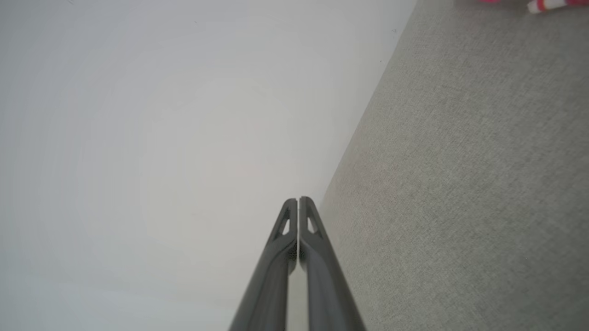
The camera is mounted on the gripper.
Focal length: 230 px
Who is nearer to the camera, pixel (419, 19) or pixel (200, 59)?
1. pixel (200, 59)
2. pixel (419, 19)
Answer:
2. pixel (419, 19)
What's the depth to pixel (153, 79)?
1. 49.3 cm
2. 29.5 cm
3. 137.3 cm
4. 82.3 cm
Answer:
1. 49.3 cm
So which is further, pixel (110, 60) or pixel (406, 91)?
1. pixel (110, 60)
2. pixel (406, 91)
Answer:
1. pixel (110, 60)
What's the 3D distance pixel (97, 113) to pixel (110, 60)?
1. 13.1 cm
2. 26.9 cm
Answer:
1. 13.1 cm
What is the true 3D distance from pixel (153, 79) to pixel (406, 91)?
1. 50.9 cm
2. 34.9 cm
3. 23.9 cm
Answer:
1. 50.9 cm
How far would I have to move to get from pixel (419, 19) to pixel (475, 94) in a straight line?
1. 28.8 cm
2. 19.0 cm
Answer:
2. 19.0 cm
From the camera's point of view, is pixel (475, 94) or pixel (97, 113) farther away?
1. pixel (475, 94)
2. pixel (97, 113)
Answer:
2. pixel (97, 113)
